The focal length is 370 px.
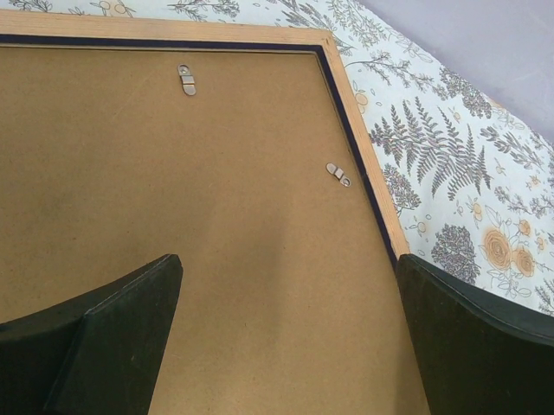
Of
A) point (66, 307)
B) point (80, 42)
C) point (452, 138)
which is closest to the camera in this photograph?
point (66, 307)

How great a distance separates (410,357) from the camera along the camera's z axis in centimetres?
25.9

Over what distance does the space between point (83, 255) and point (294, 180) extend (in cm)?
13.5

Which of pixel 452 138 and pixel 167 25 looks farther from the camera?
pixel 452 138

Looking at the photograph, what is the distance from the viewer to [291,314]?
23.2 cm

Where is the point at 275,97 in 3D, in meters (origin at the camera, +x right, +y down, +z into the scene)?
(-0.001, -0.080, 0.271)

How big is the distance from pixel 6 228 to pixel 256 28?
0.21m

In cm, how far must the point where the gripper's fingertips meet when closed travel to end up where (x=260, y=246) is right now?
8.7

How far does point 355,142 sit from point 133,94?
159mm

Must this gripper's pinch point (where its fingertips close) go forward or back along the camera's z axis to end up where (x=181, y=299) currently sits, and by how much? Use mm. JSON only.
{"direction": "forward", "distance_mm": 57}

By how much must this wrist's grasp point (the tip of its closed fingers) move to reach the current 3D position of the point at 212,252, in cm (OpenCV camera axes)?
(-4.3, 0.6, 7.1)

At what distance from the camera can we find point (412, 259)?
131 millimetres

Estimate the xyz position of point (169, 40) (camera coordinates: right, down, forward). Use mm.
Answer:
(-69, -108, 244)

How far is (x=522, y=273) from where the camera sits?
13.76 inches

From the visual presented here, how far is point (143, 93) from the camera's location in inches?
9.10

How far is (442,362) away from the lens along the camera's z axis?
0.10 metres

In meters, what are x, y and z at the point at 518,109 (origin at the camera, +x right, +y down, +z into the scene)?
(0.286, -0.116, 0.424)

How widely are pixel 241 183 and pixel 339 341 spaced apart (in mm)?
122

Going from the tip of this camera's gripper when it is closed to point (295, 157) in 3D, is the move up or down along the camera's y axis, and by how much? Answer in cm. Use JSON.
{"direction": "up", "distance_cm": 5.5}

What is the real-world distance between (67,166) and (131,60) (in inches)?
3.05

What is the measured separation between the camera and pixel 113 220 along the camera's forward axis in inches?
8.01

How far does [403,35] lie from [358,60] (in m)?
0.08

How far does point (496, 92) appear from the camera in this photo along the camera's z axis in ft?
1.34

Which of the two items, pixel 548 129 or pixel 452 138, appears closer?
pixel 452 138

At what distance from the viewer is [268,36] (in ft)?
0.92

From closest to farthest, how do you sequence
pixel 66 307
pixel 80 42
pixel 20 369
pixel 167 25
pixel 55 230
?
pixel 20 369
pixel 66 307
pixel 55 230
pixel 80 42
pixel 167 25

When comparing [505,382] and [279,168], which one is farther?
[279,168]
